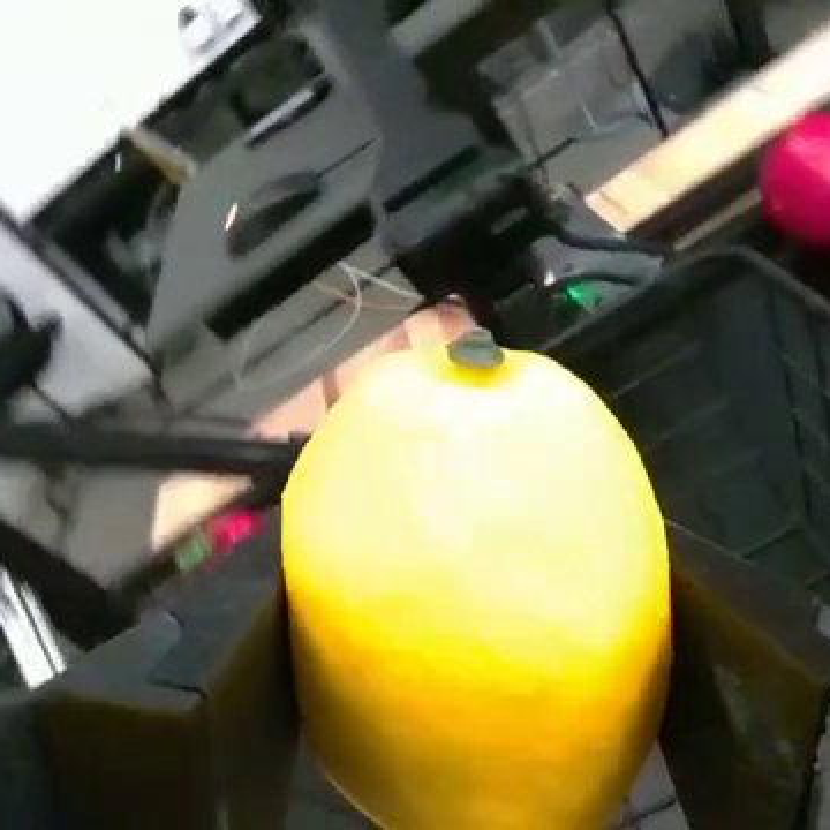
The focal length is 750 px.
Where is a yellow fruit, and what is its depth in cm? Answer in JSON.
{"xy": [473, 529], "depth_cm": 7.5}
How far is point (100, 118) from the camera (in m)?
2.97
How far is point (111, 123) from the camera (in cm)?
298.7
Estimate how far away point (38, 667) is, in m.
0.46
